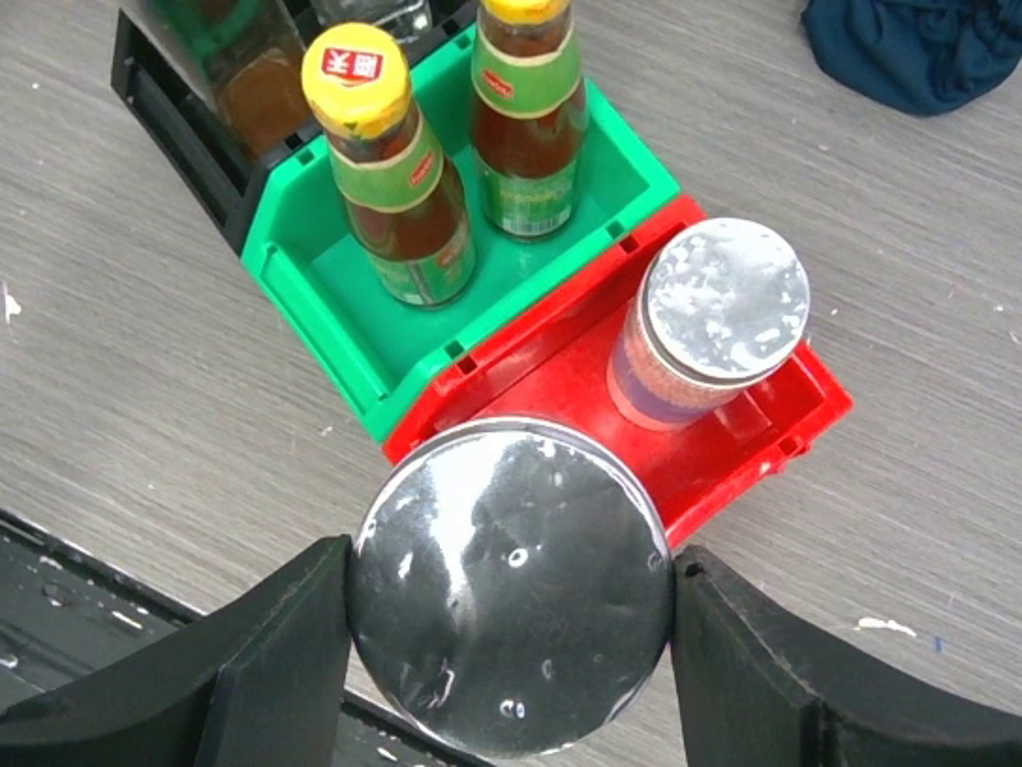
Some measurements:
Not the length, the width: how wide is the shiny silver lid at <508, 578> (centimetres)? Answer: 5.4
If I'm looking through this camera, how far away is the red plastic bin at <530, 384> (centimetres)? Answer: 42.8
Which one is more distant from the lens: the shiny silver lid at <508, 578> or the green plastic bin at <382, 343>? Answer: green plastic bin
